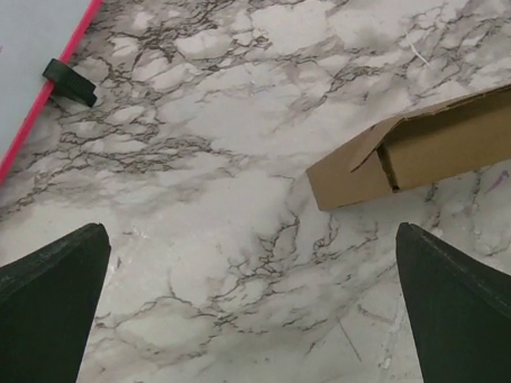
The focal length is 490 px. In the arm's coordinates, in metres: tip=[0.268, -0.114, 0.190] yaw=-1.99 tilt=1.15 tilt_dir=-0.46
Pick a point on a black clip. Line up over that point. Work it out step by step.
Black clip: pixel (69, 83)
Spot straight below the gripper: (233, 276)
Error right in the picture ≈ -0.106 m
Error up in the picture ≈ 0.115 m
Picture right, in the arm's axes = (cos(yaw), sin(yaw)) = (cos(-1.99), sin(-1.99)) = (-0.407, -0.913)
Picture up, in the arm's axes = (-sin(yaw), cos(yaw)) = (0.913, -0.407)
Move = error right × picture right + error up × picture up = -0.106 × (-0.407, -0.913) + 0.115 × (0.913, -0.407) = (0.148, 0.050) m
Target = tip + move = (0.268, -0.114) + (0.148, 0.050) = (0.416, -0.064) m
Length of the move = √(0.148² + 0.050²) = 0.156 m
Already lined up (within 0.02 m)? 0.156 ≥ 0.02, so no
